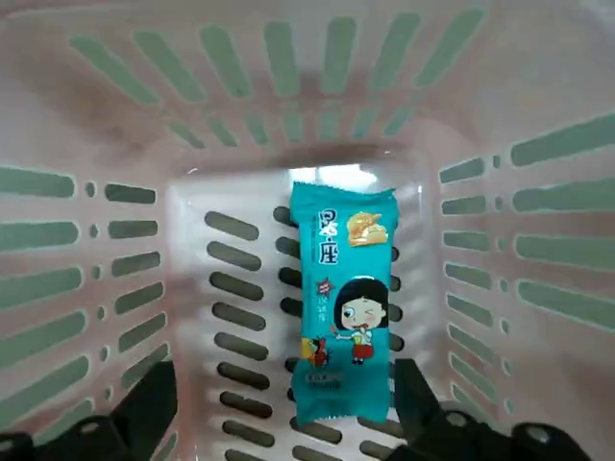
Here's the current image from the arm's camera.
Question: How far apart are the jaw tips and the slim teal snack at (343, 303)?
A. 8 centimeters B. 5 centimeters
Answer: B

